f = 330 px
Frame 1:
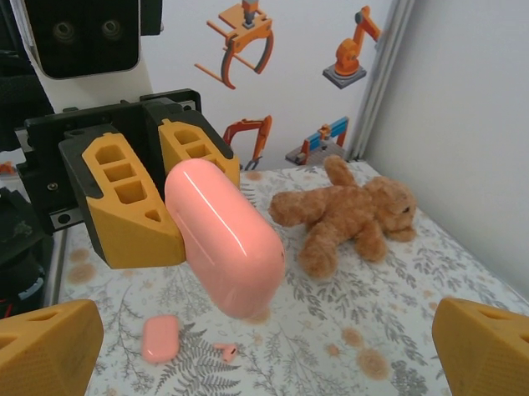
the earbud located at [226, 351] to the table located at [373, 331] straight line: 8.5 in
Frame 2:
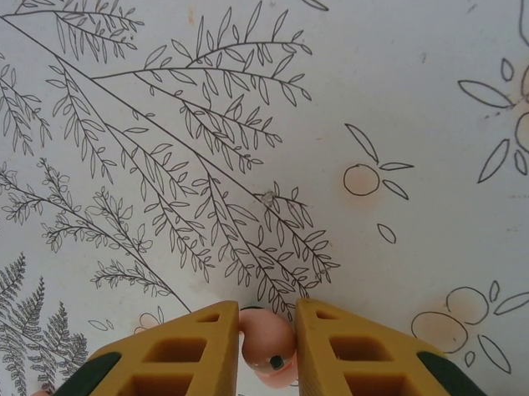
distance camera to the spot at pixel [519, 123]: 2.6 in
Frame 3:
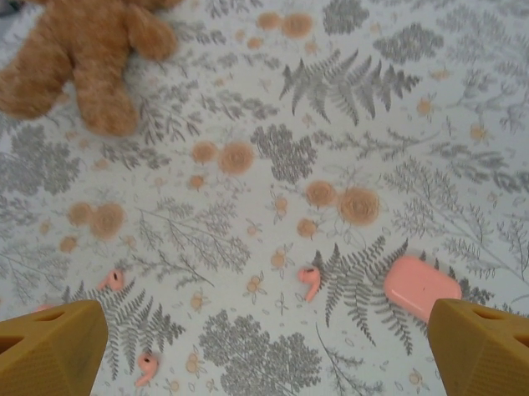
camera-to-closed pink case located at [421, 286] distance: 11.0 in
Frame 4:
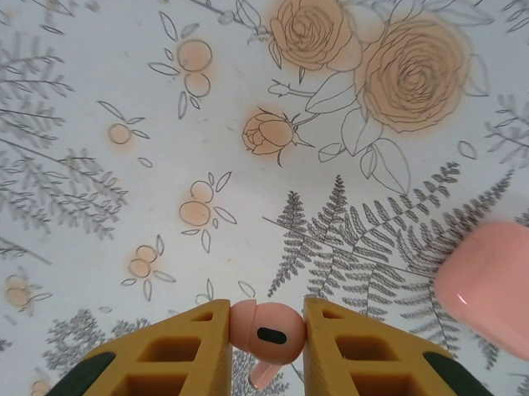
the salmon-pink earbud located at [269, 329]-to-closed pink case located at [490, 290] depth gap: 1.5 in
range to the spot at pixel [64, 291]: 5.9 in
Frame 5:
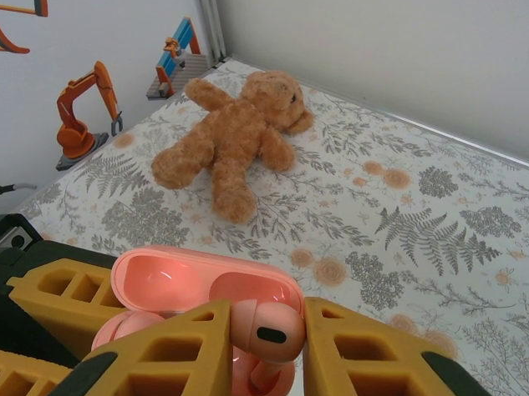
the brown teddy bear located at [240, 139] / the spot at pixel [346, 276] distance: 10.2 in
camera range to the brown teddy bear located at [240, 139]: 20.4 in
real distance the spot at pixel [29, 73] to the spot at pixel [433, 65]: 27.0 in
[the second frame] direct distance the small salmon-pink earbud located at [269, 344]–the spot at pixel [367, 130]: 2.4 in
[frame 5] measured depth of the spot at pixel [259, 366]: 3.8 in
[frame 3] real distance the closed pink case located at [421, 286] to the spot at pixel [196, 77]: 14.1 in
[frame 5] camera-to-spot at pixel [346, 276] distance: 16.9 in
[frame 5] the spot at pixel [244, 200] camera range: 17.8 in
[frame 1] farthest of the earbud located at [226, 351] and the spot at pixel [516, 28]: The spot at pixel [516, 28]
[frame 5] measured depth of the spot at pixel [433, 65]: 21.7 in
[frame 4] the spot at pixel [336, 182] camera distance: 5.2 in
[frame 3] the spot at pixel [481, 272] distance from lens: 11.5 in
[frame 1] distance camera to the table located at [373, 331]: 18.7 in
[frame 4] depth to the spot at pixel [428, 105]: 4.8 in
